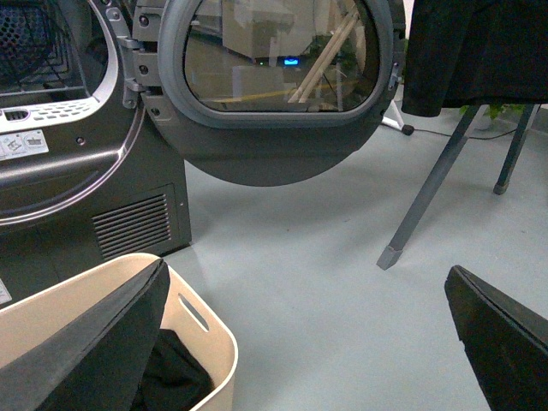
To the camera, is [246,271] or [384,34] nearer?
[384,34]

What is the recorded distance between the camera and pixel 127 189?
714 millimetres

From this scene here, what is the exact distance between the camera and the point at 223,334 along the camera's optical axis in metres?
0.46

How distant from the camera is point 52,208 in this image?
2.086ft

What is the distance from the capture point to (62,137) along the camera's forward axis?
603 mm

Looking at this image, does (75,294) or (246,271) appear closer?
(75,294)

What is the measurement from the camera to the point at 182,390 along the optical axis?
0.50 meters

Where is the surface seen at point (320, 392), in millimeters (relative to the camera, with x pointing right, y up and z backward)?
(81, -314, -586)

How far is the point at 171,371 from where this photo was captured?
1.705 ft

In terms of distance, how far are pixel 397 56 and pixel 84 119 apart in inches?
24.04

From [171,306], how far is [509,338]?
57.9cm

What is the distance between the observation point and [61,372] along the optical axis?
0.193 feet

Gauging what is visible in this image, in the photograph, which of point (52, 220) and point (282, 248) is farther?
point (282, 248)

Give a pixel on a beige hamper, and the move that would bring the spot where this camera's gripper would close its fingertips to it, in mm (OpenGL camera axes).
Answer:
(52, 303), offset (-315, -110, -365)

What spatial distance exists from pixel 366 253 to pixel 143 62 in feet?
2.33

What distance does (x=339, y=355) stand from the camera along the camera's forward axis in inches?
25.71

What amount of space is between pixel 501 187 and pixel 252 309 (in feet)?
3.72

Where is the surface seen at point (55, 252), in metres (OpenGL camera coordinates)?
(-0.439, -0.084, -0.681)
